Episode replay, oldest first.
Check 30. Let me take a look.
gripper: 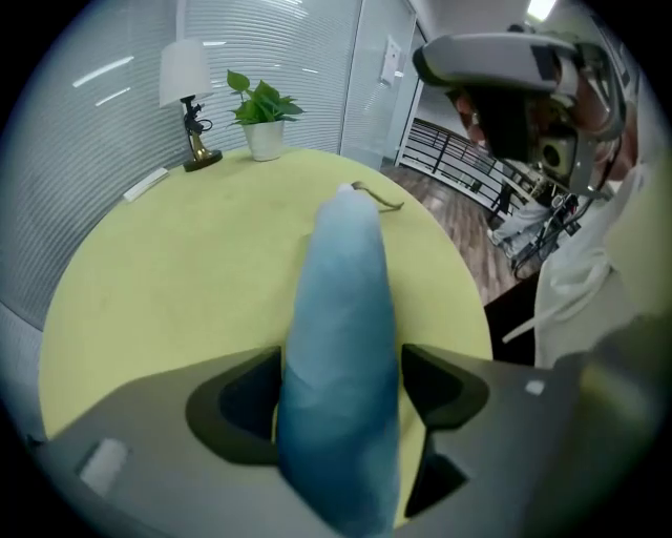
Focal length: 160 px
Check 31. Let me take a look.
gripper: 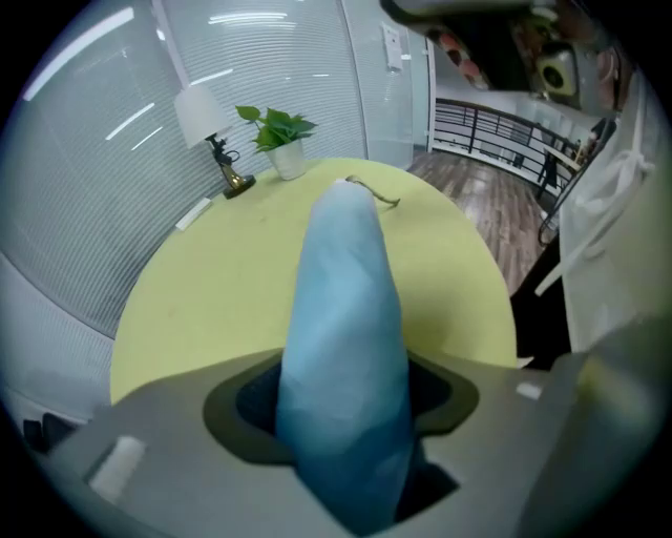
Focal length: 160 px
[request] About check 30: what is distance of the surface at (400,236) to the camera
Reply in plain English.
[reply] Maybe 20.9 centimeters.
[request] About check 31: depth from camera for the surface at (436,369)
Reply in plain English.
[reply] The depth is 6.6 centimeters.
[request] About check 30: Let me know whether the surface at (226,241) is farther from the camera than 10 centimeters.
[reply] Yes.
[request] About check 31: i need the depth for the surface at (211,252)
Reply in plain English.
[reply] I'd estimate 27.9 centimeters.
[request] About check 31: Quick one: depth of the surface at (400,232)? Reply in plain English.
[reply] 21.1 centimeters from the camera.
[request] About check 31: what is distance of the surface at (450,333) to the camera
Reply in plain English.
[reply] I'd say 12.6 centimeters.
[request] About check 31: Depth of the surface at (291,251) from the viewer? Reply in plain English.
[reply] Estimated at 22.5 centimeters.
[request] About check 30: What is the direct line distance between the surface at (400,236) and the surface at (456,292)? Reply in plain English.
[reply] 10.2 centimeters
